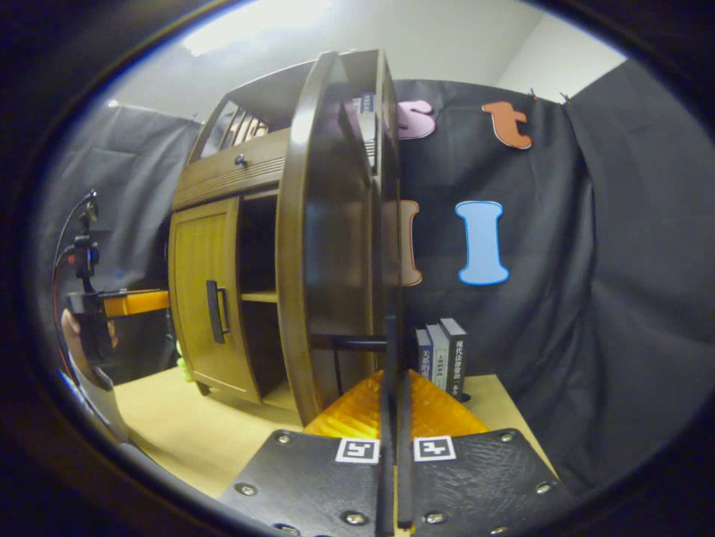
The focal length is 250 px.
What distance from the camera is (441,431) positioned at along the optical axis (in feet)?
0.206

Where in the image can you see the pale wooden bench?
[208, 440]

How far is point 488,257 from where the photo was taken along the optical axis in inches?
28.33

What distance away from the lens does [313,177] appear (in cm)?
10.6

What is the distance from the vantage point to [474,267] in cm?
73.2

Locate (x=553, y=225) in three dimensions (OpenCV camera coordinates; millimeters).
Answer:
(697, -186, 632)

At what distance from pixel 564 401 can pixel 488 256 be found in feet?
2.816

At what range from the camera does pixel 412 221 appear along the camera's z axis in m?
0.768

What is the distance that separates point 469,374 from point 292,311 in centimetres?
88.5

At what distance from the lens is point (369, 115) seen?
380 millimetres

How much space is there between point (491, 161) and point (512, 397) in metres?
1.085

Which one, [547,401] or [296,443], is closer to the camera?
[296,443]

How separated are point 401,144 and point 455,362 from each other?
834mm

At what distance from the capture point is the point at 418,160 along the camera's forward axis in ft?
2.510

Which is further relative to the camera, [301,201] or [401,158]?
[401,158]

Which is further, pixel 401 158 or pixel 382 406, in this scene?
pixel 401 158

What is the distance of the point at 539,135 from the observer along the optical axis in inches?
25.07

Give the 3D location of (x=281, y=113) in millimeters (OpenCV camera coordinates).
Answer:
(-365, -755, 797)
